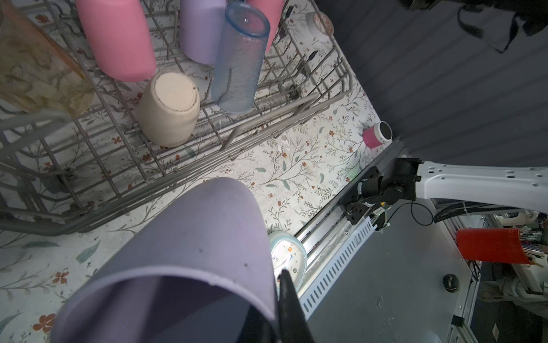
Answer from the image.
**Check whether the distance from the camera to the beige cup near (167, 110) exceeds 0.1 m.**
Yes.

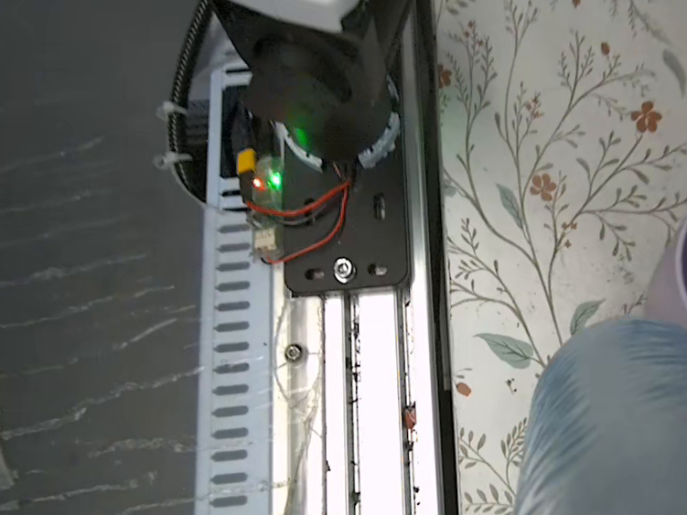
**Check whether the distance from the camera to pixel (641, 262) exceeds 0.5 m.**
No.

